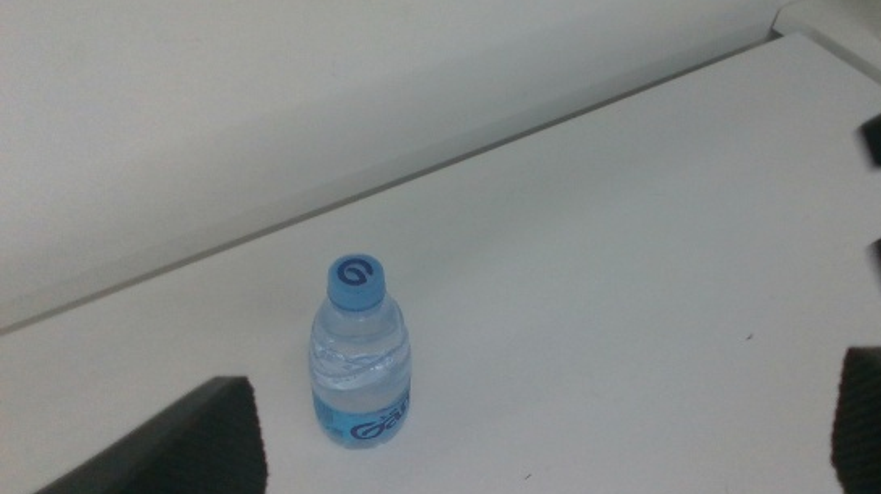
forward gap from fingertips along the gripper's axis to the bottle @ x=359, y=357 (centimeters):
29
the bottle @ x=359, y=357 left or right of hand:
left
